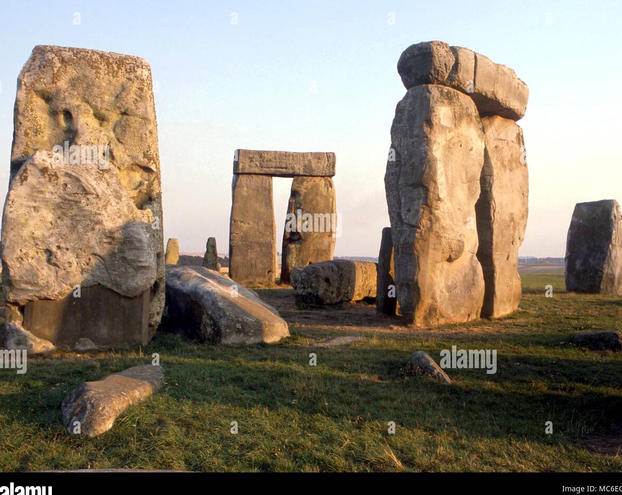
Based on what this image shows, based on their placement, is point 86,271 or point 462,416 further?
point 86,271

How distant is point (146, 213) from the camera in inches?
279

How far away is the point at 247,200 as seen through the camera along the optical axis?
17.4 metres

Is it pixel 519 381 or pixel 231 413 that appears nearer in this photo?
pixel 231 413

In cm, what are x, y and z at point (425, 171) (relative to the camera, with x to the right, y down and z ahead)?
(163, -108, 876)

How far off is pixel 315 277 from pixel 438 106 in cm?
396

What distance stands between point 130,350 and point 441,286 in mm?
4655

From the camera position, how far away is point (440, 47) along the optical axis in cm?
900

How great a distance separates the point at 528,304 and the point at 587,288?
321cm

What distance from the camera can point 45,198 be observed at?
6.43 meters

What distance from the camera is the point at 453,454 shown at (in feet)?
12.3

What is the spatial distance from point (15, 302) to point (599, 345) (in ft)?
20.6

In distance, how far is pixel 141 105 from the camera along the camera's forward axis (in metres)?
7.16

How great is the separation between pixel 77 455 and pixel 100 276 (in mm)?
3298

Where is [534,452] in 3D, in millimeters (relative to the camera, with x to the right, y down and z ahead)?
(1401, 1286, 3864)

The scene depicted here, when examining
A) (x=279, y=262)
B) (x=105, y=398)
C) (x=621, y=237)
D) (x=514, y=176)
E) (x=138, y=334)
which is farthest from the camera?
(x=279, y=262)

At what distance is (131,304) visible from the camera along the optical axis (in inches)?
268

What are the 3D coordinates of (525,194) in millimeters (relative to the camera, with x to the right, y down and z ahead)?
(3895, -965, 11164)

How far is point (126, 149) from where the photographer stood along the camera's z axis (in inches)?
280

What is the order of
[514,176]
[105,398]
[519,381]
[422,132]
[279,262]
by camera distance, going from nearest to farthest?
[105,398], [519,381], [422,132], [514,176], [279,262]

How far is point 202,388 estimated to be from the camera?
197 inches

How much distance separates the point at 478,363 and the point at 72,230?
176 inches

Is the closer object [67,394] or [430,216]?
[67,394]
